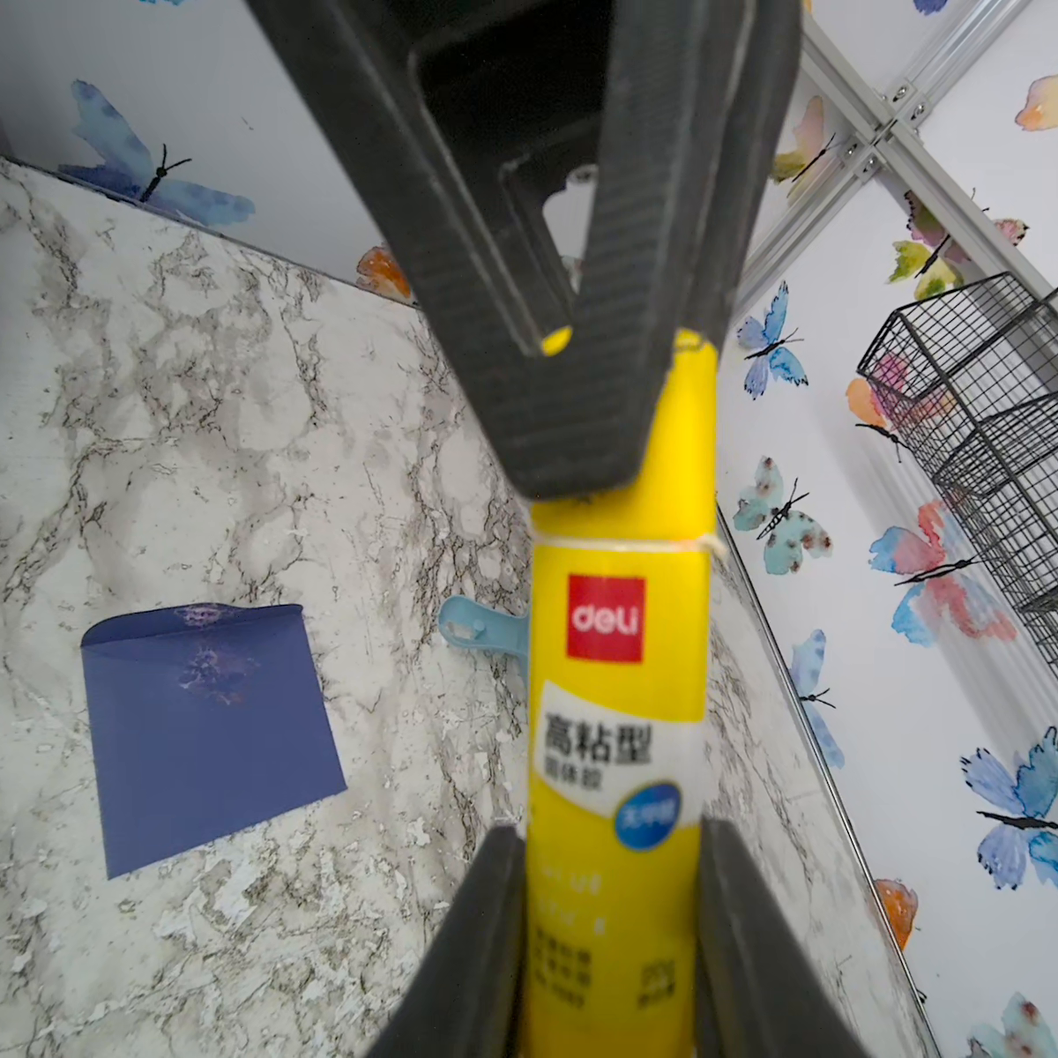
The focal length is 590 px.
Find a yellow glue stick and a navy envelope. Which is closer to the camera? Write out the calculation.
Yellow glue stick: pixel (617, 560), depth ≈ 6.4 cm
Navy envelope: pixel (212, 733), depth ≈ 32.4 cm
Compare the depths: 6.4 < 32.4
Answer: yellow glue stick
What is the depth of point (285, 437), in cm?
44.8
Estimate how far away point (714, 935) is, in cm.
6.1
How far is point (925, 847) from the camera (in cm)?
56.9
